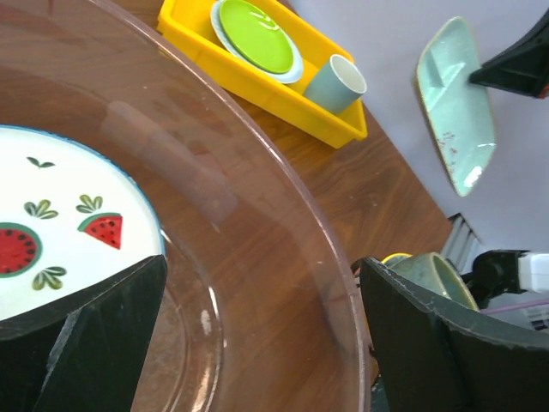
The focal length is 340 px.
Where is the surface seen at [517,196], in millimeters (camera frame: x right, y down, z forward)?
(530, -26, 738)

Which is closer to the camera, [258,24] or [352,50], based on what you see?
[258,24]

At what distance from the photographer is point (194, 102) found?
269mm

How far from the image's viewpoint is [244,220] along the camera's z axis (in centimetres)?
31.4

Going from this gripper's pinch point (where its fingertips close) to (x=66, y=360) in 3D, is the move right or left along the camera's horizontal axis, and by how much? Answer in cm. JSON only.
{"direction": "left", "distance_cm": 4.2}

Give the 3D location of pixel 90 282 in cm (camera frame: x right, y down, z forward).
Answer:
(-14.5, 5.7, 25.4)

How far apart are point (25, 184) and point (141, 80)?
12.2 cm

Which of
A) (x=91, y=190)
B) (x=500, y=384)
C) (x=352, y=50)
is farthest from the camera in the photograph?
(x=352, y=50)

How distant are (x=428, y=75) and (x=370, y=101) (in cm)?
46.1

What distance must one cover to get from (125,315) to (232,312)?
0.26 m

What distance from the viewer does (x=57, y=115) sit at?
0.31 meters

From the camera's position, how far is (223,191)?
0.31 metres

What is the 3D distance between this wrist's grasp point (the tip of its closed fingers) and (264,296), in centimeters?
25.7

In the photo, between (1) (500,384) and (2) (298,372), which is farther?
(2) (298,372)

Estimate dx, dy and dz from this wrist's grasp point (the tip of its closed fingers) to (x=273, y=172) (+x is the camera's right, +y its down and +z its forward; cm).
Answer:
(0.3, -5.4, 12.4)

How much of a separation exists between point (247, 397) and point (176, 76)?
0.30 metres

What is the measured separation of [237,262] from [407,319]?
12.23 inches

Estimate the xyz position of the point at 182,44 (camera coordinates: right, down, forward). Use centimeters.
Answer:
(-13.1, -22.0, 44.3)

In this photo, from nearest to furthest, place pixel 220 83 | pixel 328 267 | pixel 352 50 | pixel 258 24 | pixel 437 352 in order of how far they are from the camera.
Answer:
1. pixel 437 352
2. pixel 328 267
3. pixel 220 83
4. pixel 258 24
5. pixel 352 50

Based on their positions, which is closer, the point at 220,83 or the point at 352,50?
the point at 220,83

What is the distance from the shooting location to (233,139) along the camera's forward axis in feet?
0.90

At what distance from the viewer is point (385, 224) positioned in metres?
0.61

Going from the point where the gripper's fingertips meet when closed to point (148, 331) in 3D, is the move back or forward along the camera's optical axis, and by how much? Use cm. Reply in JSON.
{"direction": "back", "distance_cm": 2.0}

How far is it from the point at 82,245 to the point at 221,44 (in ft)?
1.38

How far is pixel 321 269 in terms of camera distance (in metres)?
0.27

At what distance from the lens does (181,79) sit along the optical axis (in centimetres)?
26.0

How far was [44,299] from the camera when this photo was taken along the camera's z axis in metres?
0.23
